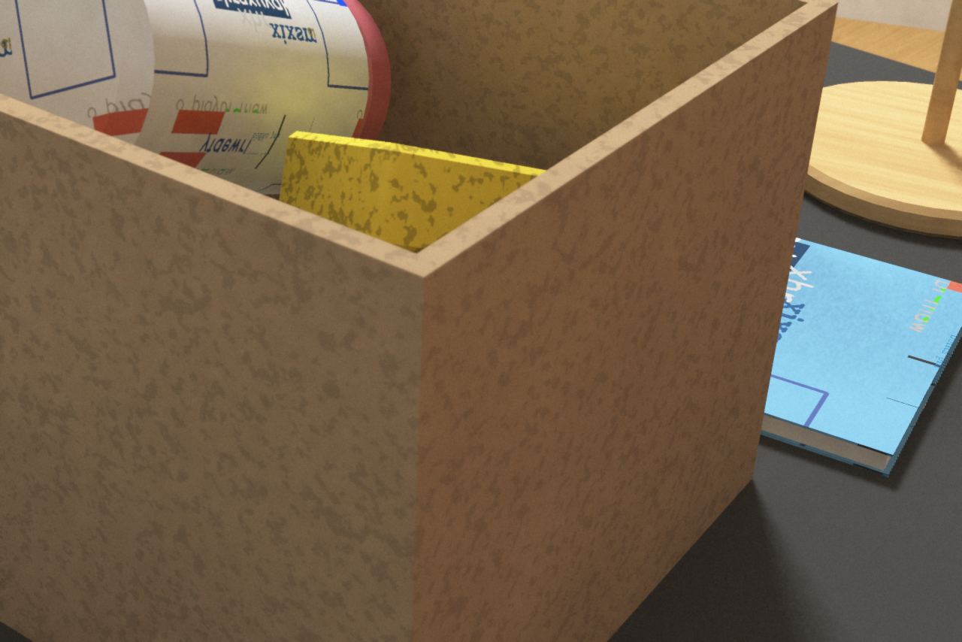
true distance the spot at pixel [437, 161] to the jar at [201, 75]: 68 millimetres
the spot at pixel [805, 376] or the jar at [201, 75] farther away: The spot at pixel [805, 376]
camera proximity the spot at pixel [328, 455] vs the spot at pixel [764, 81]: The spot at pixel [328, 455]
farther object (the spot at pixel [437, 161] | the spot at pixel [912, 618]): The spot at pixel [912, 618]
